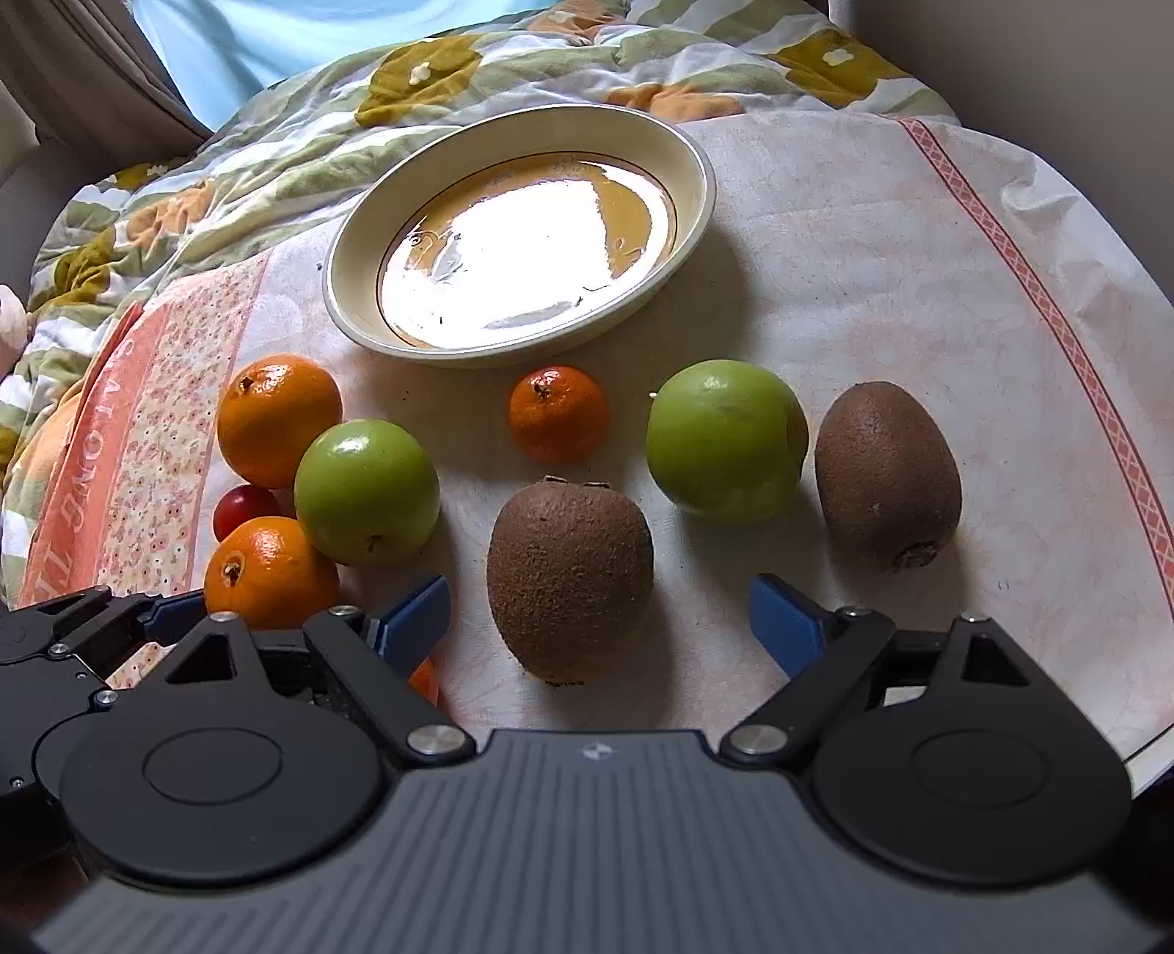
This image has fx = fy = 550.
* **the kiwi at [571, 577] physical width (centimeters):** 5
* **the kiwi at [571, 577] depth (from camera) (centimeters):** 15
